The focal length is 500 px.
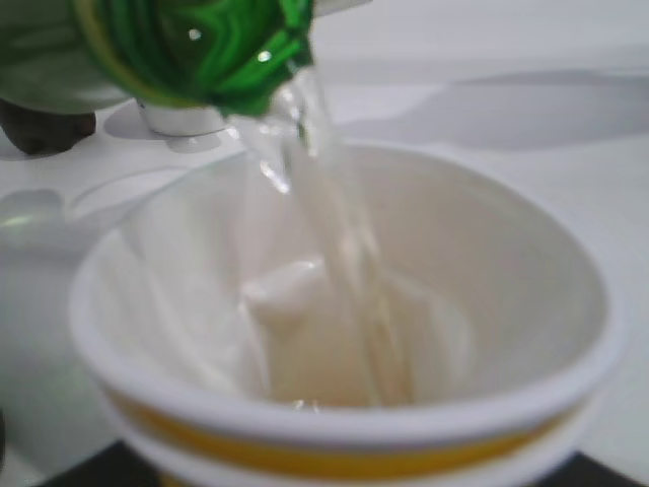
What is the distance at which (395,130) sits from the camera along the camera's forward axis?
0.309m

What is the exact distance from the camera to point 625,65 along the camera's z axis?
1.128 feet

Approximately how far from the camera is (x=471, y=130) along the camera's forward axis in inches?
11.68

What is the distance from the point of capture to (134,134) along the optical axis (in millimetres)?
347

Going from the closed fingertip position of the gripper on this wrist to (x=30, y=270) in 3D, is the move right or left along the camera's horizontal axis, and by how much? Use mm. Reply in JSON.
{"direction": "left", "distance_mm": 143}

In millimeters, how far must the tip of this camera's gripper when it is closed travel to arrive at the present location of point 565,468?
62

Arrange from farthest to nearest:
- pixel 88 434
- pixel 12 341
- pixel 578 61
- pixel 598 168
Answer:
pixel 578 61
pixel 598 168
pixel 12 341
pixel 88 434

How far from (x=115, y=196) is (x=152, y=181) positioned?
2.2 cm

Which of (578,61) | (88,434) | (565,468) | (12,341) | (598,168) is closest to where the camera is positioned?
(565,468)

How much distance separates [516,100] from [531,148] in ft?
0.200

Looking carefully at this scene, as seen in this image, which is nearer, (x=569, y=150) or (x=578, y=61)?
(x=569, y=150)

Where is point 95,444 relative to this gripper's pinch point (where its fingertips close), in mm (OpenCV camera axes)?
(-77, 40, 44)

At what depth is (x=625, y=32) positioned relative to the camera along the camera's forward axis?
38.7 centimetres

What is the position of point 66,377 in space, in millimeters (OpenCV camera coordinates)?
(-96, 56, 188)

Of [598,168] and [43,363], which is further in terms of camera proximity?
[598,168]

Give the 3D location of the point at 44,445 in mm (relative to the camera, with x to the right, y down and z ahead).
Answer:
(-93, 73, 167)

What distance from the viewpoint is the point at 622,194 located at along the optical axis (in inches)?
9.25

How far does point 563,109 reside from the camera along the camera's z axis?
305 mm

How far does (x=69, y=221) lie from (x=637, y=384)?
0.873 feet

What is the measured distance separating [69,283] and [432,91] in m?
0.253

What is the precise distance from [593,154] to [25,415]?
28.0 centimetres

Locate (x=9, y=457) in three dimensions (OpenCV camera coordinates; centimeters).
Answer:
(-10.3, 7.6, 16.5)

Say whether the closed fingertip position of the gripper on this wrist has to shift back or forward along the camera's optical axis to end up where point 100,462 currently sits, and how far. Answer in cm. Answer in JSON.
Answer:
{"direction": "back", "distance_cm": 5.4}

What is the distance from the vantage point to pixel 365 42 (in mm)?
439

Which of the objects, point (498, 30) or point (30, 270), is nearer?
point (30, 270)

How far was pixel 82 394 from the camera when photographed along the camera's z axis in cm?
18.1

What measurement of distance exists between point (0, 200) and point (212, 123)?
0.434 feet
